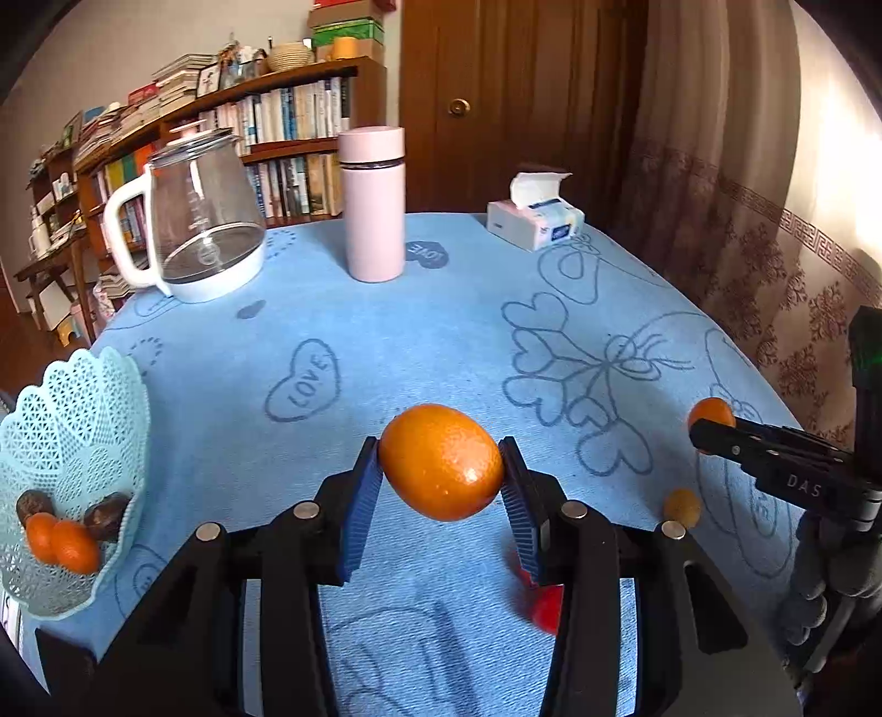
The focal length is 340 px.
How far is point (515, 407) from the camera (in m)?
0.235
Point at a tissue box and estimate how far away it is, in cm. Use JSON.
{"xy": [531, 220], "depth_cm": 40.4}
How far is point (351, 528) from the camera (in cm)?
7.4
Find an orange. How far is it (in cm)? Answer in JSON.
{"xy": [442, 464], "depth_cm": 9.9}
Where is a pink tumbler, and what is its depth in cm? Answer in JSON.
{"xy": [372, 153], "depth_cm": 25.9}
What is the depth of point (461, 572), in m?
0.150
